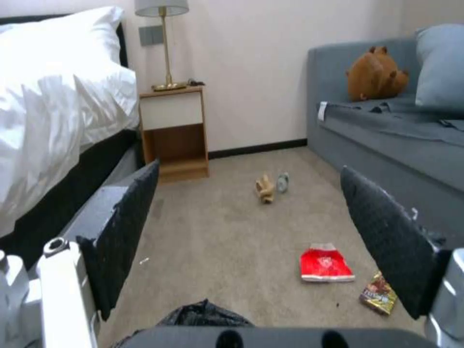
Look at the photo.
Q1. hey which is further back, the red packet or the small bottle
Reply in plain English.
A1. Out of the red packet and the small bottle, the one further from the camera is the small bottle.

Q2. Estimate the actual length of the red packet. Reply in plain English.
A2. Tip to tip, the red packet measures about 15.8 cm.

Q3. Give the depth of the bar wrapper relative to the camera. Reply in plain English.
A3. In camera coordinates, the bar wrapper has a depth of 68.9 cm.

